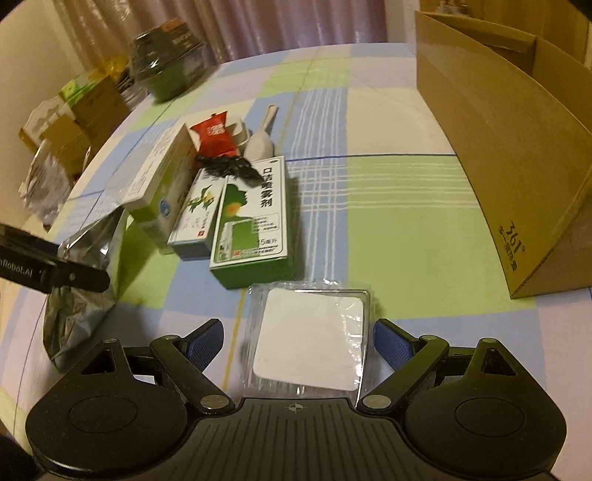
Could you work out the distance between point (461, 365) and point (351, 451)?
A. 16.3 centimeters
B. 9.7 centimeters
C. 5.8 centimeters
C
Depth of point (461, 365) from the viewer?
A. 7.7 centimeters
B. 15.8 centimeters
A
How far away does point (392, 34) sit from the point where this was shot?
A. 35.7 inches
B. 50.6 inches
A
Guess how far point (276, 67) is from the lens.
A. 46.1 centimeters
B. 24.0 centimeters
A
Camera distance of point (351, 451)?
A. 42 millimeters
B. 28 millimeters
A
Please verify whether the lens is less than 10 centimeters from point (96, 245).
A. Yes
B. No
B
